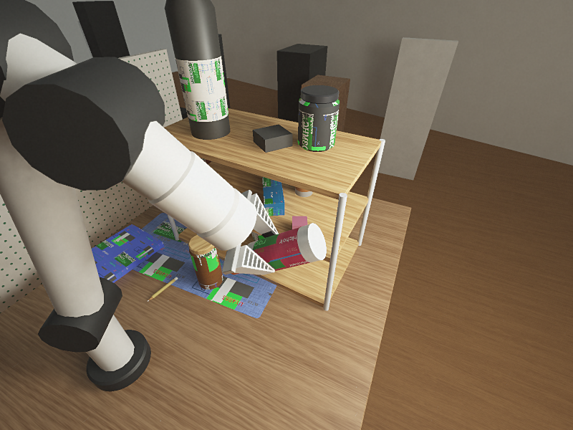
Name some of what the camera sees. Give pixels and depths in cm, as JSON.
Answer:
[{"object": "box", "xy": [273, 197], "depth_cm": 65.9}, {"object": "book", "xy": [124, 252], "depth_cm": 77.4}, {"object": "bottle", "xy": [291, 247], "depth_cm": 34.4}, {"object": "jar", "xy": [205, 263], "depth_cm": 63.7}]

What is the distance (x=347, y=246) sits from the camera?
2.626 feet

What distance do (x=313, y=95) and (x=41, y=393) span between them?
0.735 meters

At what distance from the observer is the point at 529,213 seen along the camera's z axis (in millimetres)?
2242

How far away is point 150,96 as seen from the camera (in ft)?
0.807

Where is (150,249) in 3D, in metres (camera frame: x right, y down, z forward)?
(-0.373, 0.093, 0.784)

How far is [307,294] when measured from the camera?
2.217 feet

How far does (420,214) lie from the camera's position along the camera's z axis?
2233 mm

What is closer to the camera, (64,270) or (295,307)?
(64,270)

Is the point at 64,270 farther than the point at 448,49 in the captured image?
No

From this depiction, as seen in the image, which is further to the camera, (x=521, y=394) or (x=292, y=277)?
(x=521, y=394)

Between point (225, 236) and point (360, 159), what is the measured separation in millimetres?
354

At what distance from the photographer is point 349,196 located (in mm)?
724

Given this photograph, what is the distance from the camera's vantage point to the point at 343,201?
1.517 feet

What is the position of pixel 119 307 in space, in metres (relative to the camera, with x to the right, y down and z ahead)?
(-0.387, 0.215, 0.663)

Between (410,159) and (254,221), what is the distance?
252.9cm

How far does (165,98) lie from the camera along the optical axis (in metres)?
1.098

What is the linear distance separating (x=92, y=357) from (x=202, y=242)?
0.902 feet
